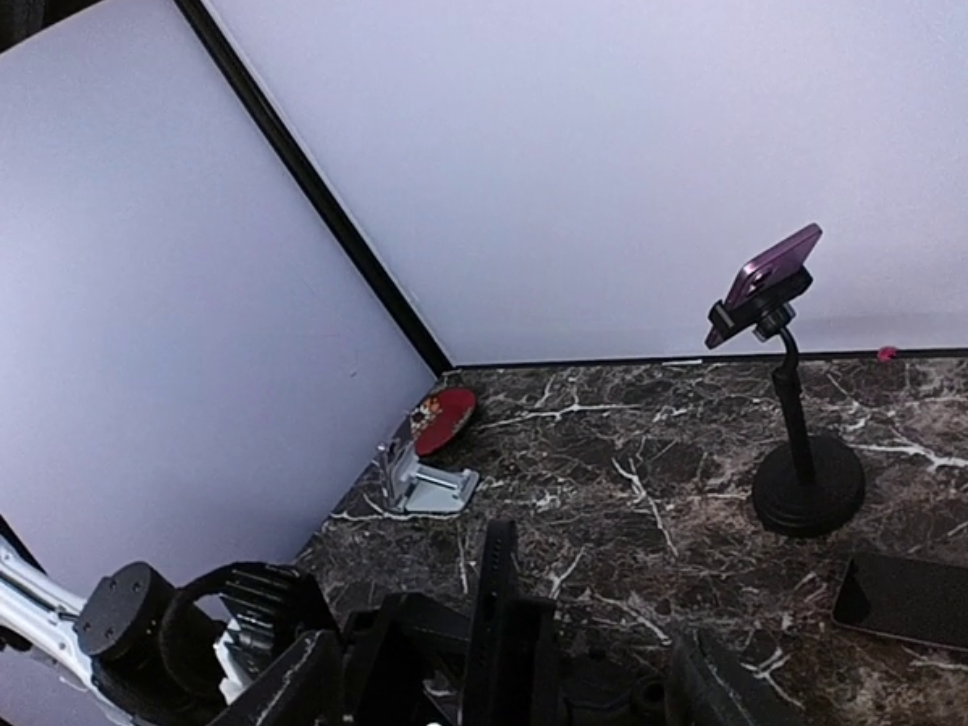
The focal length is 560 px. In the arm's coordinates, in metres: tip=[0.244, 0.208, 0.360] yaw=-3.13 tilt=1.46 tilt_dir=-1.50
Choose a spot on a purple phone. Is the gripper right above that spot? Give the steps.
Purple phone: at (781, 261)
Where the gripper would land: below the picture
Offset right in the picture: about 0.150 m
Offset up in the picture: about 0.255 m
Picture right, in the arm's axes = (cos(yaw), sin(yaw)) = (cos(-3.13), sin(-3.13)) = (-1.000, -0.012)
Picture up, in the arm's axes = (-sin(yaw), cos(yaw)) = (0.012, -1.000)
Move = offset right * picture right + offset up * picture up = 0.150 * (-1.000, -0.012) + 0.255 * (0.012, -1.000) = (-0.147, -0.257) m
Goal = tip + move = (0.244, 0.208) + (-0.147, -0.257) = (0.097, -0.049) m
Distance to move = sqrt((-0.147)^2 + (-0.257)^2) = 0.296 m
Lined up (within 0.02 m)? 0.296 >= 0.02, so no
